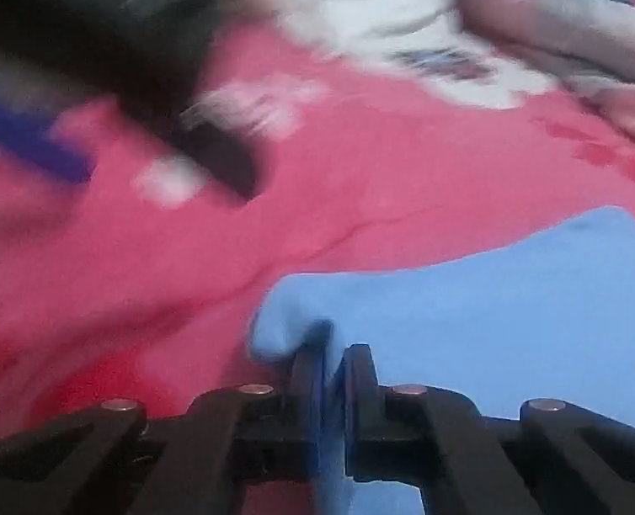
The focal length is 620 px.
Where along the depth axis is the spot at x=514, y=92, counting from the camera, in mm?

~535 mm

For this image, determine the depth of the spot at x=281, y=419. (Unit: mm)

~93 mm

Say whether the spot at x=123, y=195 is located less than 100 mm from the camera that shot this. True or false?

false

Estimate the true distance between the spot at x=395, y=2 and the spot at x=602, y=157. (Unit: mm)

~251 mm

